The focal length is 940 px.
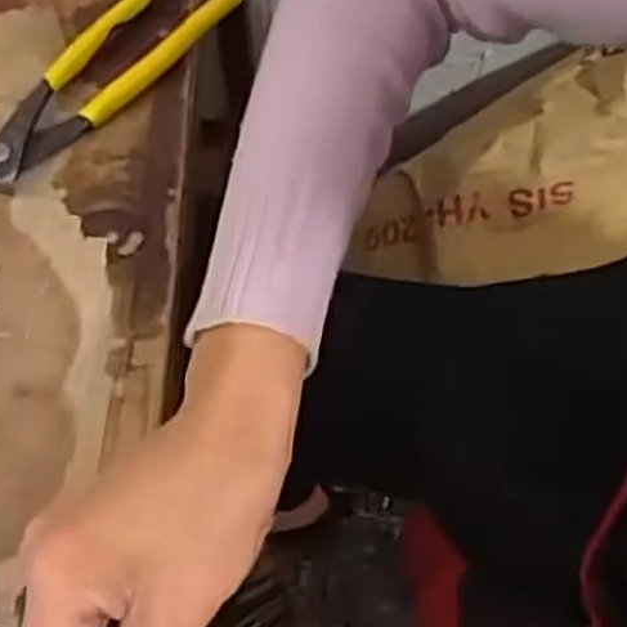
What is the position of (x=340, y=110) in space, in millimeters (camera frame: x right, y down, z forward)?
(10, -82, 378)

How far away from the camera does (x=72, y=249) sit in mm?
440

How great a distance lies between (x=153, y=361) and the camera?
42.1 centimetres

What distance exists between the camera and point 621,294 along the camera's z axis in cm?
58.0

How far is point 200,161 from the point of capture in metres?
1.093

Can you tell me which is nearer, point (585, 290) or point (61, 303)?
point (61, 303)

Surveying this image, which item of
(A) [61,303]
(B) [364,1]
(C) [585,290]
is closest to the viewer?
(B) [364,1]

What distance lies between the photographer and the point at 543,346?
582 millimetres

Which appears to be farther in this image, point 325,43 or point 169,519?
point 325,43

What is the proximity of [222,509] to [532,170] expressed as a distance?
2.208ft

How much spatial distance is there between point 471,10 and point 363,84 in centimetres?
5.0

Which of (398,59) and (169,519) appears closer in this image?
(169,519)

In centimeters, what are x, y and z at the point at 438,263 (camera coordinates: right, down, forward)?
(11.9, -5.1, 95.0)

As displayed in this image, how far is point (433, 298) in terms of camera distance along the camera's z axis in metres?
0.555

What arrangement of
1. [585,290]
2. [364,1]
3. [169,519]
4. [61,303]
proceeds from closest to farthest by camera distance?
[169,519], [364,1], [61,303], [585,290]

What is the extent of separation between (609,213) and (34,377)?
66.7 cm

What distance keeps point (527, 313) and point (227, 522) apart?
0.306m

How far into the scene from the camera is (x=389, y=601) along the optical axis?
106.9cm

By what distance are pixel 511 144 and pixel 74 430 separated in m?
0.612

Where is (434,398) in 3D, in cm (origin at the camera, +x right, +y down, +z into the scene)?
(6.9, 4.9, 57.3)

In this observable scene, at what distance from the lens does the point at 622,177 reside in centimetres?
91.9

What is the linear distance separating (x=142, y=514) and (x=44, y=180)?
0.707 feet

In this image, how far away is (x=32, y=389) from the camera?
1.365 feet
